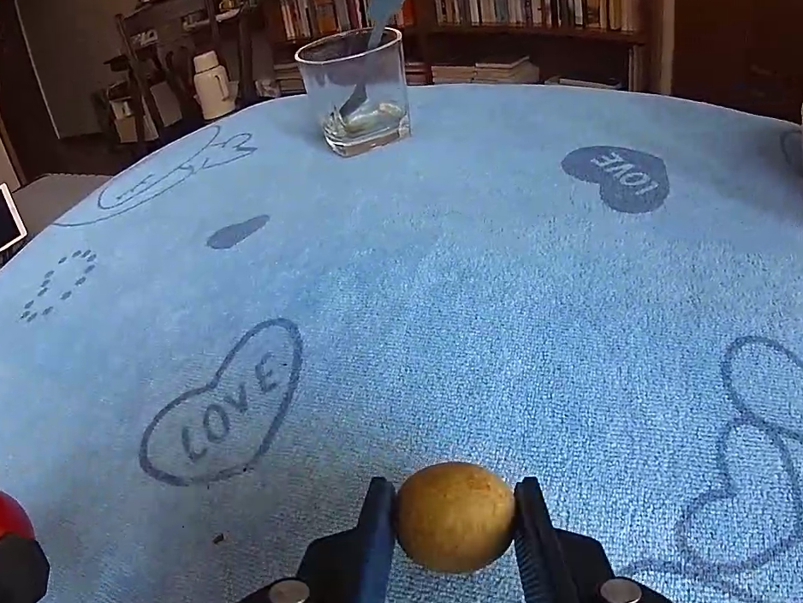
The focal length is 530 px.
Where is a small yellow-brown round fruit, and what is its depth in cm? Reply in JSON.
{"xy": [453, 506], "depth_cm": 10.7}
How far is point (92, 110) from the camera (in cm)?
313.3
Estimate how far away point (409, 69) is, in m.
1.821
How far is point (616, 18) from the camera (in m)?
1.358
